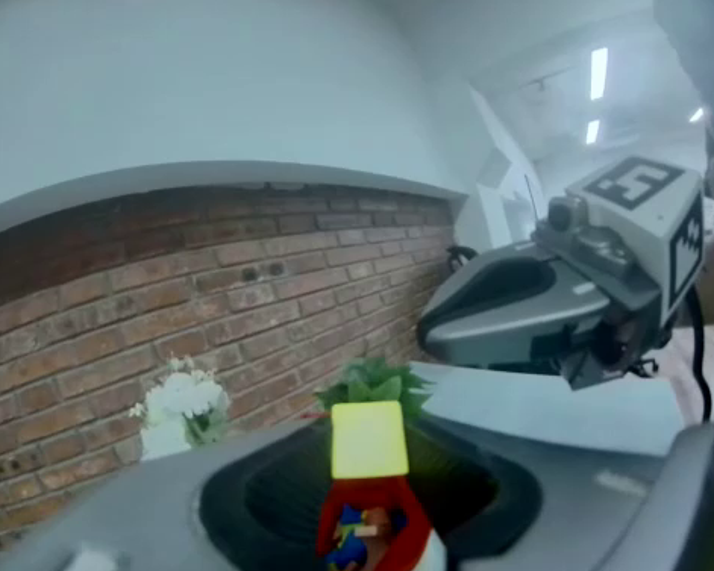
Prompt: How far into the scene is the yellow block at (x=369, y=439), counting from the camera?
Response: It's about 8.0 centimeters away.

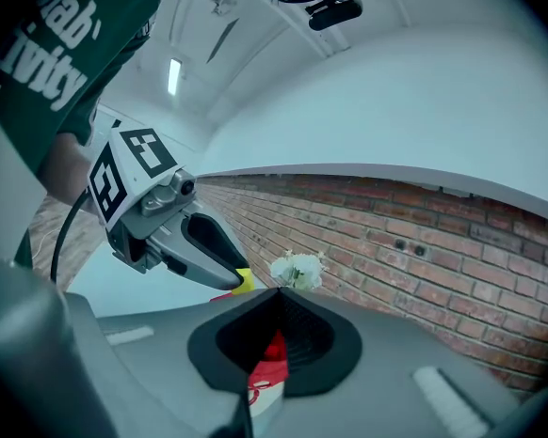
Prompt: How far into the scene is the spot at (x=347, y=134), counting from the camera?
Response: It's about 54.2 centimeters away.

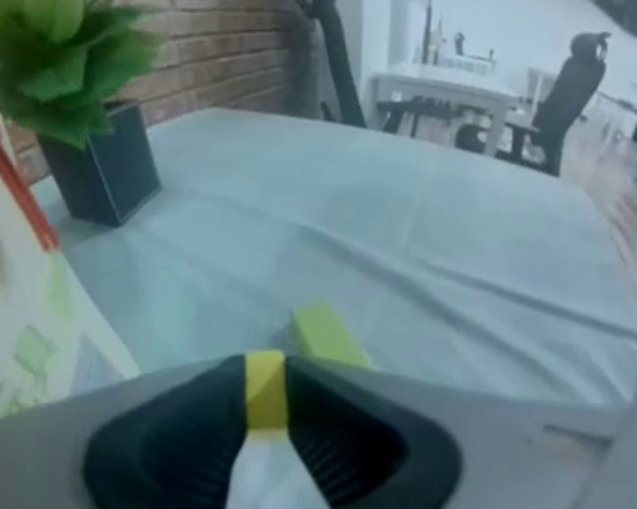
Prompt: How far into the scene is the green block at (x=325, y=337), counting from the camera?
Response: It's about 18.3 centimeters away.

